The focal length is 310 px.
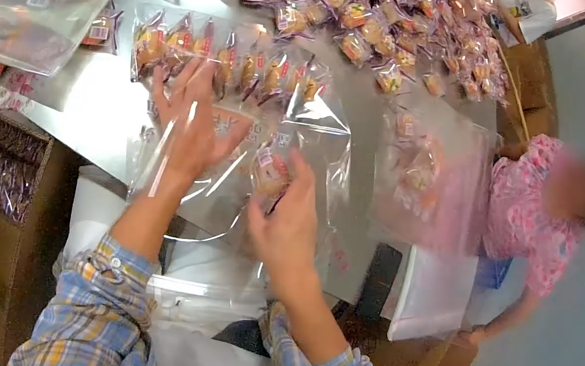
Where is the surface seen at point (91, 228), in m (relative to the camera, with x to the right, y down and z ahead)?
(-0.329, 0.081, 0.424)

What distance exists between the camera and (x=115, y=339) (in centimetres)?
24.6

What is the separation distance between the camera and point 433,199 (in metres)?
0.734

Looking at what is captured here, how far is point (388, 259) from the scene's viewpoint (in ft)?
2.084

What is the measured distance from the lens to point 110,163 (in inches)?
14.20

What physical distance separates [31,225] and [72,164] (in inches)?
5.62

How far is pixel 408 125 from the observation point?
2.120 ft

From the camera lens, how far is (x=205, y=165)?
38.5 centimetres

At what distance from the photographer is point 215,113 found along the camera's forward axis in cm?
45.3

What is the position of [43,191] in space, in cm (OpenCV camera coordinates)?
(-41.3, 2.2, 38.8)

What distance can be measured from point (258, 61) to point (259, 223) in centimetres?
24.0

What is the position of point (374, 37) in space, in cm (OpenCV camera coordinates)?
(19.6, -31.7, 61.2)

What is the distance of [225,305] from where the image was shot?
0.483 metres

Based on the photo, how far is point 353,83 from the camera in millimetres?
615

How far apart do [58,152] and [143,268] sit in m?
0.278
